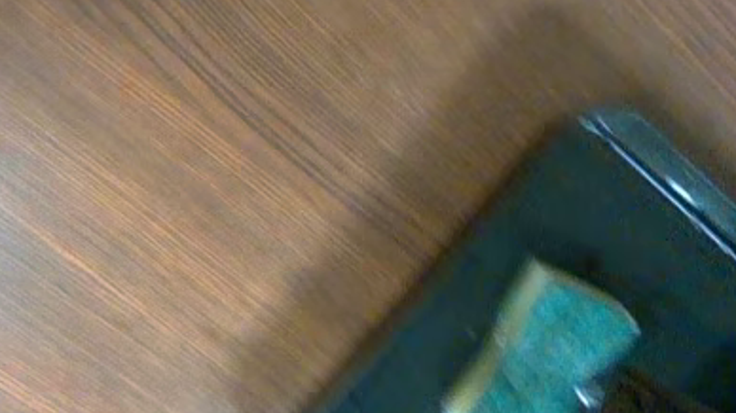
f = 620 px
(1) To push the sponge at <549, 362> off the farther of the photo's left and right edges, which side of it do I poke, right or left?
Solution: Right.
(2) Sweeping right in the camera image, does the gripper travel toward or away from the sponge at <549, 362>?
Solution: Toward.
